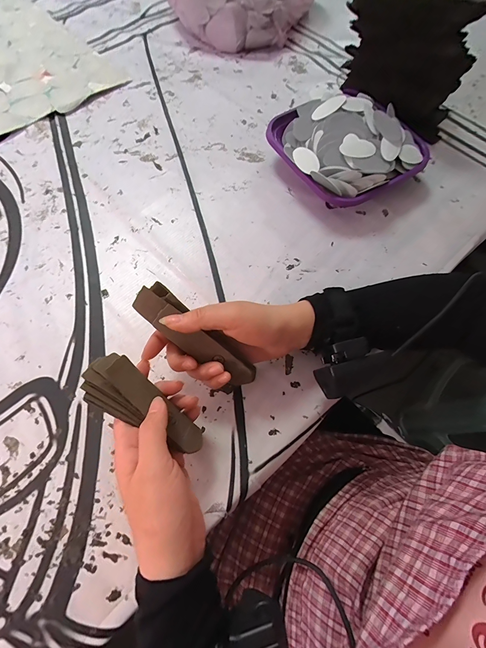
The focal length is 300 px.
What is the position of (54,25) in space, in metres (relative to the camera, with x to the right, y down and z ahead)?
(-0.358, -0.569, 0.562)

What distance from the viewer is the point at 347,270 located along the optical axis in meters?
0.38

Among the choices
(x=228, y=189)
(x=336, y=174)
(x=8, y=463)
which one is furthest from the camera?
(x=228, y=189)

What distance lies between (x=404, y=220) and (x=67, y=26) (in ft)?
2.36

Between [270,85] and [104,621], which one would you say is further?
[270,85]

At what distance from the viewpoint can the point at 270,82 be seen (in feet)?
1.68

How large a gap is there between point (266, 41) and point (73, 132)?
1.227 ft

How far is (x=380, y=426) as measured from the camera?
64.0cm

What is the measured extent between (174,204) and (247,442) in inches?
12.50

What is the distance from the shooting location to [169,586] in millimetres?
185

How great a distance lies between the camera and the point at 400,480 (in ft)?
1.18

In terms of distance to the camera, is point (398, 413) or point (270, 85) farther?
point (398, 413)

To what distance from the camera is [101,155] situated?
43.3 cm

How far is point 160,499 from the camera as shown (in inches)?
7.59

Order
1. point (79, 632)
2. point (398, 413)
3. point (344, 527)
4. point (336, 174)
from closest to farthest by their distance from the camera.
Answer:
point (79, 632)
point (344, 527)
point (336, 174)
point (398, 413)

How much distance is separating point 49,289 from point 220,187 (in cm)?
26.1

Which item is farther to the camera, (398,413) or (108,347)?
(398,413)

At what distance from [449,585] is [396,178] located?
42.7 centimetres

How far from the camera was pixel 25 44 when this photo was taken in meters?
0.53

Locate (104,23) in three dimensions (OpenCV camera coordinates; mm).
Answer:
(-265, -574, 565)

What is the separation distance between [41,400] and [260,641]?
27.3cm

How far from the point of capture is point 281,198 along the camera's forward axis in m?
0.42

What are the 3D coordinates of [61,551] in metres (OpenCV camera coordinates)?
(-0.155, 0.194, 0.253)
